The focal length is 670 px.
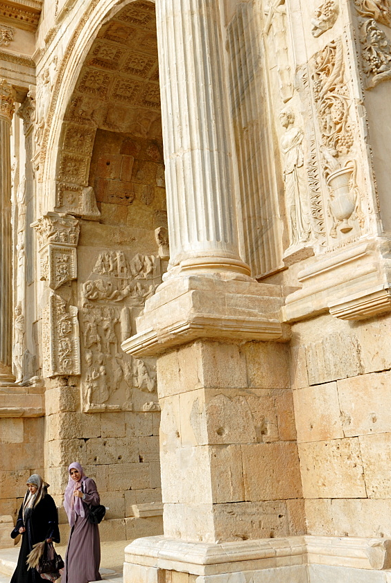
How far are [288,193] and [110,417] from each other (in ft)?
19.6

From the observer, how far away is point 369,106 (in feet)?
14.9

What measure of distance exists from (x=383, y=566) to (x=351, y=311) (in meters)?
1.48

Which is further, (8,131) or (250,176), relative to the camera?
(8,131)

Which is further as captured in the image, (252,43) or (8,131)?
(8,131)

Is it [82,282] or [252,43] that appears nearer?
[252,43]

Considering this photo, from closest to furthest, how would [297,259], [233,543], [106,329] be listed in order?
1. [233,543]
2. [297,259]
3. [106,329]

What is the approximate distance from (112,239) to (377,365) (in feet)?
24.6

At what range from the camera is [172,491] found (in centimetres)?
484

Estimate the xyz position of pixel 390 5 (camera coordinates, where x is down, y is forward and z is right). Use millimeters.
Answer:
(-2042, 4805, 1393)

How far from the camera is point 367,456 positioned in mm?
4169

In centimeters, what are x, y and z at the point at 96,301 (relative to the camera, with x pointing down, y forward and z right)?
(16, 1072, -159)

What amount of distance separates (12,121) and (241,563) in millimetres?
10826

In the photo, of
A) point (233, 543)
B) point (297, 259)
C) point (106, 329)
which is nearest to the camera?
point (233, 543)

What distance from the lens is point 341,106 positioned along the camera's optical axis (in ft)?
15.1

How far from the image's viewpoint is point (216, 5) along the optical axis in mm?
5813

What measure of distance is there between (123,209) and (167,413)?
21.9 feet

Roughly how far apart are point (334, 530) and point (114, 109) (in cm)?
785

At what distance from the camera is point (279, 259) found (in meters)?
5.38

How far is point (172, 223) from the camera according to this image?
210 inches

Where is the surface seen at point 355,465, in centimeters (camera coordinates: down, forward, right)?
(110, 426, 100)

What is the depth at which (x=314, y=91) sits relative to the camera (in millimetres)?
4836

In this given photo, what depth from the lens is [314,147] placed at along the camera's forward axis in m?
4.88
